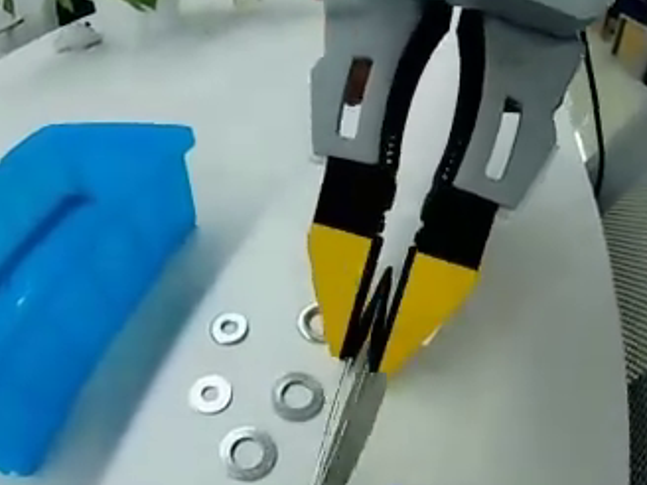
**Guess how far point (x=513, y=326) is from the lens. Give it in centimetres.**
Estimated at 16.9 centimetres.

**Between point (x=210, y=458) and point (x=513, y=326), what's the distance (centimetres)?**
~13.8 centimetres

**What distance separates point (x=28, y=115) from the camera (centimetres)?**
Point (x=28, y=115) sits about 37.5 centimetres away.

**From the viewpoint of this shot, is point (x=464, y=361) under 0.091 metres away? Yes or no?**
No.

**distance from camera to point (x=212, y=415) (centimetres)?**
13.7 centimetres or so.

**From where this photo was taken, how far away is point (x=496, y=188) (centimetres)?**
Depth: 11.6 centimetres.

